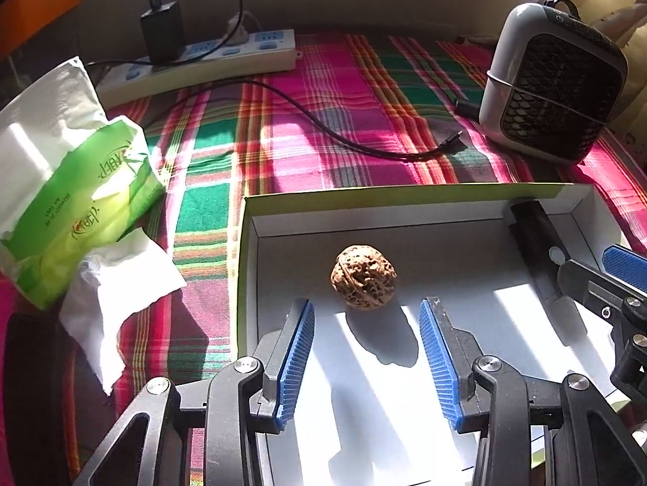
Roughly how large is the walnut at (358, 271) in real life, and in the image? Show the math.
Physical size ≈ 3.1 cm
Edge pixels: (342, 251), (384, 303)
Size in the image = √((384 - 342)² + (303 - 251)²) = 67 px
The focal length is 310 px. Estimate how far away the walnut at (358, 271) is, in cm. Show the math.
Distance = focal length · physical size / size in the image = 310 · 3.1 / 67 = 14.3 cm
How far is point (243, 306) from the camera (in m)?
0.118
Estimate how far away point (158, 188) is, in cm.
17.3
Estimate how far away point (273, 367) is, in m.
0.077
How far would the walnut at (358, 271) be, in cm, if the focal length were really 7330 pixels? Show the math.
Distance = focal length · physical size / size in the image = 7330 · 3.1 / 67 = 339.1 cm
